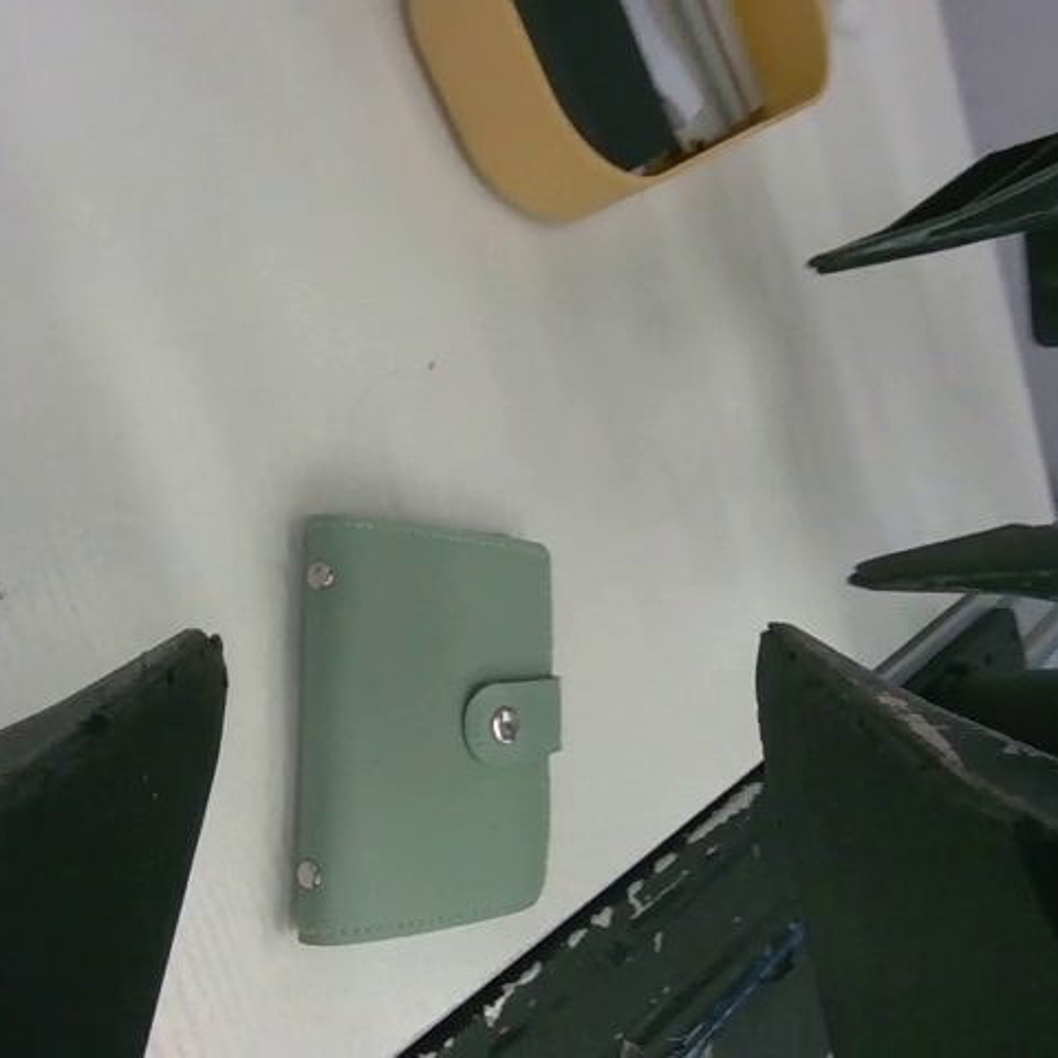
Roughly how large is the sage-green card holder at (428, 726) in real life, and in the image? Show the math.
Physical size ~ 10.3 cm
Edges: (423, 931), (432, 528)
Apparent size = sqrt((432 - 423)**2 + (931 - 528)**2) = 403 px
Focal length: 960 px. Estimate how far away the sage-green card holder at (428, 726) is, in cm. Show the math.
Distance = focal length * physical size / apparent size = 960 * 10.3 / 403 = 24.5 cm
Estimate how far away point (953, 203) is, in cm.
26.2
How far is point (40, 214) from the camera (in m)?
0.211
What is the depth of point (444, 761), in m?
0.248
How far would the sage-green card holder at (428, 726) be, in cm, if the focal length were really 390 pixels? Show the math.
Distance = focal length * physical size / apparent size = 390 * 10.3 / 403 = 10.0 cm
